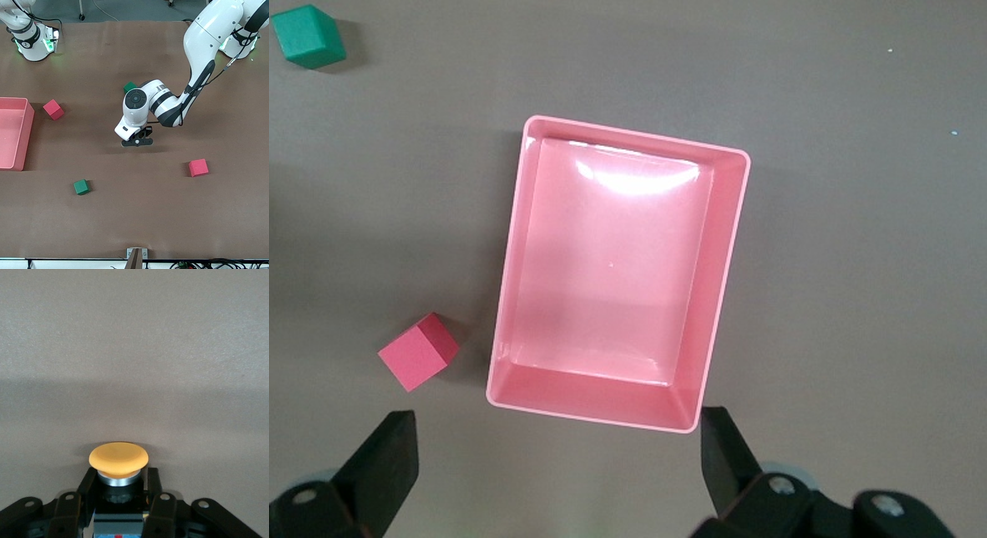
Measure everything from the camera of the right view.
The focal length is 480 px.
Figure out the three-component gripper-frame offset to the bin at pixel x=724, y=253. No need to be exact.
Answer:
16 cm right, 0 cm up and 36 cm forward in the hand's frame.
